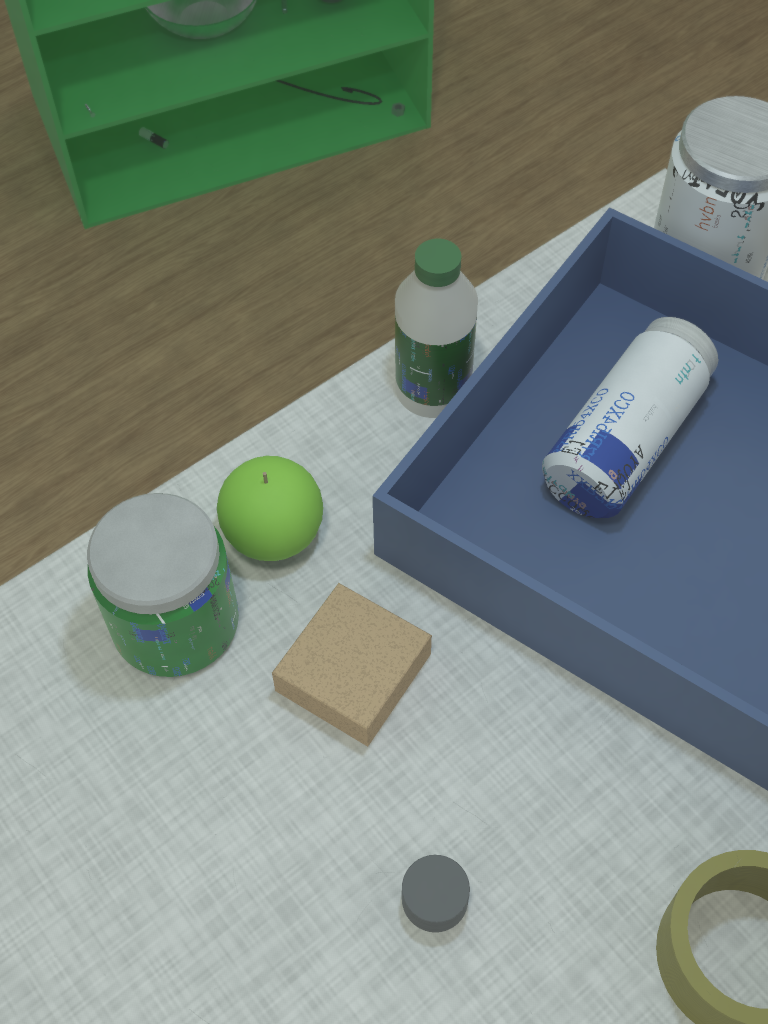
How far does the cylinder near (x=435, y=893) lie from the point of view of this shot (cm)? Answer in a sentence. The cylinder near (x=435, y=893) has a depth from the camera of 75.8 cm.
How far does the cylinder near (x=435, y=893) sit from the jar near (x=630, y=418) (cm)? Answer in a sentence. The distance from the jar near (x=630, y=418) to the cylinder near (x=435, y=893) is 33.3 cm.
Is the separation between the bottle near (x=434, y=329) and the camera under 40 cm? No
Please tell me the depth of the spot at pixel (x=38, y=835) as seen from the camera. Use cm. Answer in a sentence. Seen from the camera, the spot at pixel (x=38, y=835) lies at a depth of 80.1 cm.
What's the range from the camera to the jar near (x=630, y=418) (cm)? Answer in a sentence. The jar near (x=630, y=418) lies at roughly 88.0 cm from the camera.
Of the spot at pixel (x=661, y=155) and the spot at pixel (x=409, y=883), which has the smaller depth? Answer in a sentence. Of the spot at pixel (x=409, y=883) and the spot at pixel (x=661, y=155), the one nearer the lens is the spot at pixel (x=409, y=883).
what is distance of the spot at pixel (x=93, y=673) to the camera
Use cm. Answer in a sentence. In camera coordinates, the spot at pixel (x=93, y=673) has a depth of 85.7 cm.
